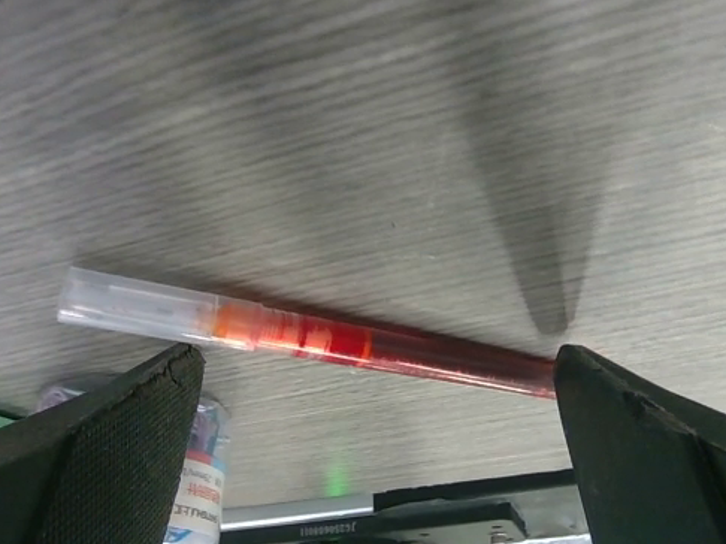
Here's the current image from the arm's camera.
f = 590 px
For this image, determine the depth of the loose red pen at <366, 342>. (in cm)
13.9 cm

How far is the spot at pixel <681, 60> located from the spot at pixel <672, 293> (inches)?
2.7 in

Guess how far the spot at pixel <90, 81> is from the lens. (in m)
0.085 m

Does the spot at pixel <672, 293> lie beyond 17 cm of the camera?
No

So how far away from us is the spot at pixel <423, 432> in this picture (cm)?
21.0 cm

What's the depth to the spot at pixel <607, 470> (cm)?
11.2 cm

